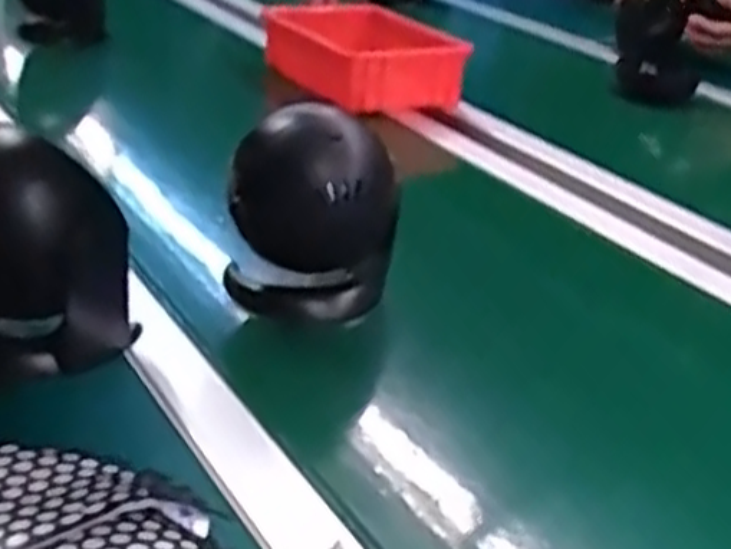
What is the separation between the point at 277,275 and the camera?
723mm

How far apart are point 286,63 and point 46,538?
34.76 inches

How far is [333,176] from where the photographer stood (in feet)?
2.168

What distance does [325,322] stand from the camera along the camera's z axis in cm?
71.1

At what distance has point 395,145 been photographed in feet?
3.946

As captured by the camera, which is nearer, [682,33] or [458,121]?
[458,121]

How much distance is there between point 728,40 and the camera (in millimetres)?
1508

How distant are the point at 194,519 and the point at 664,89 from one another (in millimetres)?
1132

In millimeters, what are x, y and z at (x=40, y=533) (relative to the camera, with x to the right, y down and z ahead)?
(-139, 111, 435)

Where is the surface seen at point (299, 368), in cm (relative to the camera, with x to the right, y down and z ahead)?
(-4.8, 6.8, 72.7)

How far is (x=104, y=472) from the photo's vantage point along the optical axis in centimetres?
48.6

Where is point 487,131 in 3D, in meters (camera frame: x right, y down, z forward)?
(0.142, -0.166, 1.151)

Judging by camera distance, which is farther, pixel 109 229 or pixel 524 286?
pixel 524 286

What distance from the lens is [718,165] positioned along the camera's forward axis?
154.4cm

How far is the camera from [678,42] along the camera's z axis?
60.10 inches

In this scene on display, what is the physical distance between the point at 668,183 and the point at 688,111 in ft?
0.471

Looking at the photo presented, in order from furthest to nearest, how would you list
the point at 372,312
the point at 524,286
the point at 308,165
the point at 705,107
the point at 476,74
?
1. the point at 476,74
2. the point at 705,107
3. the point at 524,286
4. the point at 372,312
5. the point at 308,165

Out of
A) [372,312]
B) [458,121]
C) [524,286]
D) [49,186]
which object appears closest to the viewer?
[49,186]

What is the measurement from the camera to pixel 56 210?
57.9 centimetres

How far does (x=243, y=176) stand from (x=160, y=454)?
20.1 cm

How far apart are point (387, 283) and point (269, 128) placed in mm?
152

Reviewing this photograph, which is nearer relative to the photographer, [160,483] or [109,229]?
[160,483]

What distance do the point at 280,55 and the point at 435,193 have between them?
0.987 feet
